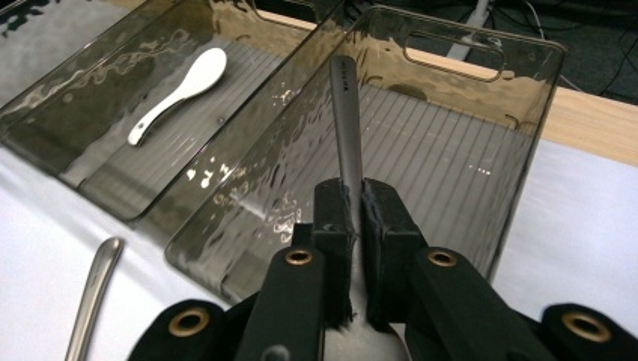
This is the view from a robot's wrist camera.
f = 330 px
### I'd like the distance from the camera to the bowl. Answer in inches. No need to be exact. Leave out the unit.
No bowl in this image.

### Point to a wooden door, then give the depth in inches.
No wooden door in view.

### Of point (518,184) and point (607,294), which is a longer way from the camera?
point (607,294)

